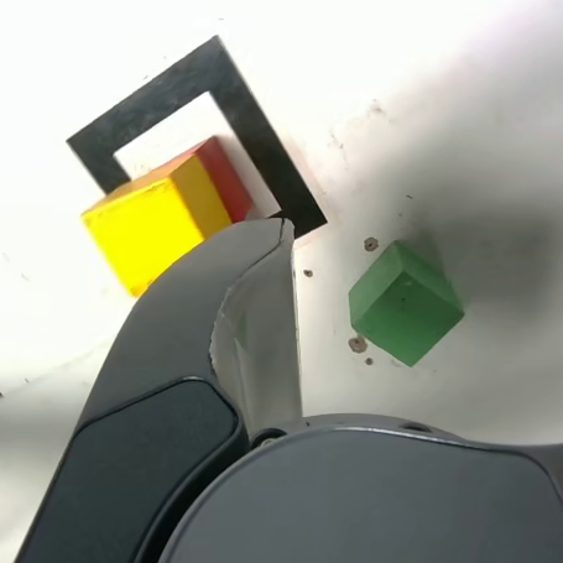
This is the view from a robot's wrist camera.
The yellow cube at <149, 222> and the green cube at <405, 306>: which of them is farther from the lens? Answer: green cube
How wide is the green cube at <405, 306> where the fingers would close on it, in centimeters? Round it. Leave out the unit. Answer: 5
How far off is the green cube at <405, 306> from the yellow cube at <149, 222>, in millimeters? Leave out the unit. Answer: 125
